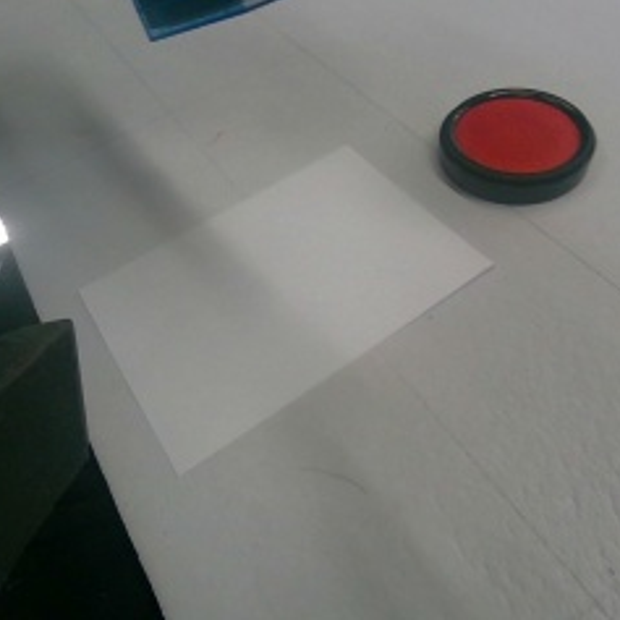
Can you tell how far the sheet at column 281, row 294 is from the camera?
23.9 cm.
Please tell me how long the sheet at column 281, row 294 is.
14.6 cm.
